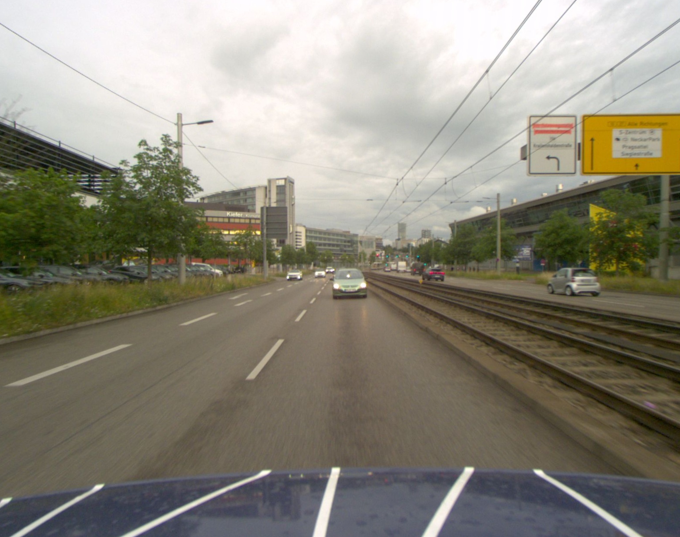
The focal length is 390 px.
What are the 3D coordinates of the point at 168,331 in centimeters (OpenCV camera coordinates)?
(-496, 181, 1133)

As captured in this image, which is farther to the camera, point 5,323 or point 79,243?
point 79,243

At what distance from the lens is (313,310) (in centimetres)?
1511

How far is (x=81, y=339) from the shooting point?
10333 mm

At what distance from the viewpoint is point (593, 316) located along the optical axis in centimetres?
1171

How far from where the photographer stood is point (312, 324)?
11.6 metres

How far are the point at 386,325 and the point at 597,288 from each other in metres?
14.7

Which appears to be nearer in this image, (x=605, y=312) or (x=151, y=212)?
(x=605, y=312)

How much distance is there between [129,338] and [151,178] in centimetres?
1353

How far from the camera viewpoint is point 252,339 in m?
9.47

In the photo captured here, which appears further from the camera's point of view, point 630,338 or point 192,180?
point 192,180

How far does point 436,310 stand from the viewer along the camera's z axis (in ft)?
48.7

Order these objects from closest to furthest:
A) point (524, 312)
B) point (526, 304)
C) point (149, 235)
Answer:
point (524, 312)
point (526, 304)
point (149, 235)

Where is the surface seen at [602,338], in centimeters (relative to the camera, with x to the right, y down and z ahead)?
(586, 156, 888)

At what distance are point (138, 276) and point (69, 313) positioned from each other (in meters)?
21.0

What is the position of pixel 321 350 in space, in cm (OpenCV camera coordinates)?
(-38, 167, 795)

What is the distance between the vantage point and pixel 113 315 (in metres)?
14.1

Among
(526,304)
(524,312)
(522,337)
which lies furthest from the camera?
(526,304)

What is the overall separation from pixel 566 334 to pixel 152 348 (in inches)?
366

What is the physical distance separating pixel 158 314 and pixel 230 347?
8720mm

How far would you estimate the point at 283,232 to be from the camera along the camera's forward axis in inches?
1817

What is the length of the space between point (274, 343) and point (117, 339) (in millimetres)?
4511

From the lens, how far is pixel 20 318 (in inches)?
414
